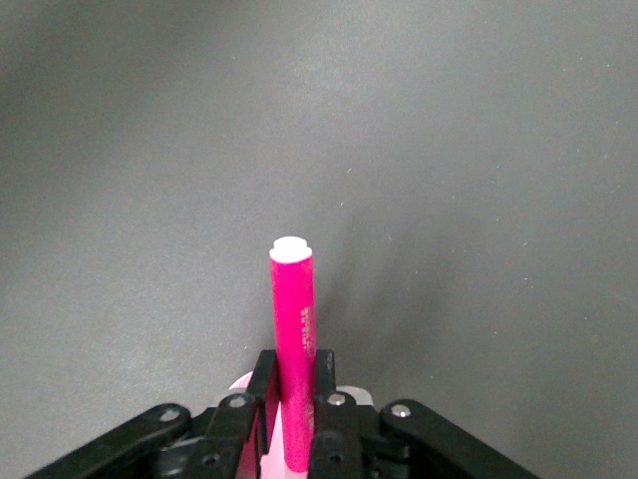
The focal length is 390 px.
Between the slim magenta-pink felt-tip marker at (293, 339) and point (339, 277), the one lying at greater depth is point (339, 277).
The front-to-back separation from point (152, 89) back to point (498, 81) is 4.6 cm.
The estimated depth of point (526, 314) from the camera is 29.4 cm.
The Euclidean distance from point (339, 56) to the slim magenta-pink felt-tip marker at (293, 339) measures 25.2 cm.
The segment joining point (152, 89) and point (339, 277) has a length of 19.5 cm.
